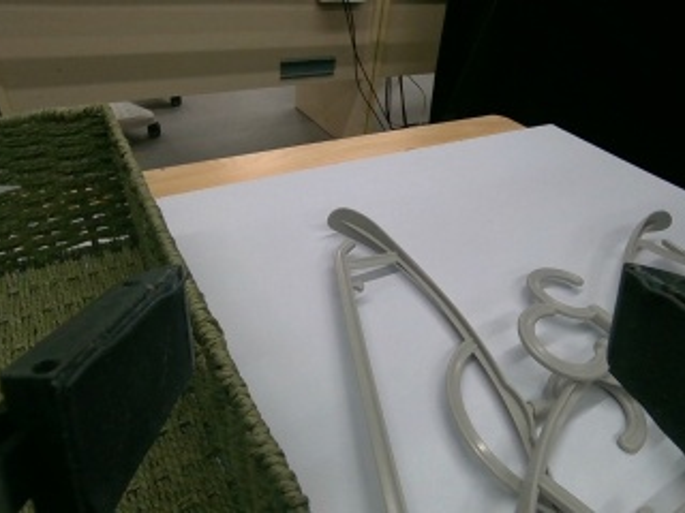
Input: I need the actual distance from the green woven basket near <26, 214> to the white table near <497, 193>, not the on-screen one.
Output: Approx. 44.6 centimetres
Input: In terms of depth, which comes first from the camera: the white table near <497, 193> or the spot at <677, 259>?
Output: The spot at <677, 259>
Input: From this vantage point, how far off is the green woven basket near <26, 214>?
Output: Approx. 33.1 centimetres
